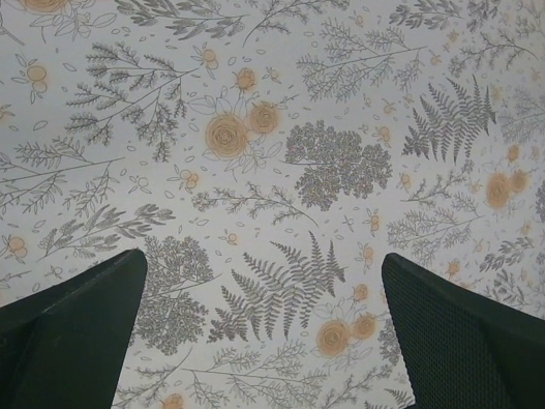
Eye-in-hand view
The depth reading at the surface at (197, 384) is 37 cm.
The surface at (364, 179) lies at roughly 44 cm from the camera.
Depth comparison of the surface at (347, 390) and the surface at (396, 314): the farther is the surface at (347, 390).
